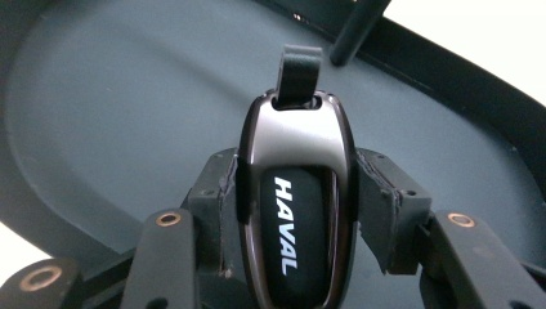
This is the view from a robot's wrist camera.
Seen from the camera, the car key located at [296, 193] lies at a depth of 9 centimetres.
Between pixel [99, 133] and pixel [502, 16], the distance is 23 centimetres.
The 3D distance between pixel [235, 30] and the car key located at [296, 193] comes to 10 centimetres.
distance from pixel [175, 26] to pixel [309, 204] is roughly 12 centimetres
From the viewpoint of this photo, pixel [274, 178] is 9 centimetres away.
The image puts pixel [99, 133] at a depth of 14 centimetres.
The camera is separated from pixel [535, 178] by 14 centimetres.
The distance of pixel [274, 178] from pixel [535, 178] is about 15 centimetres.
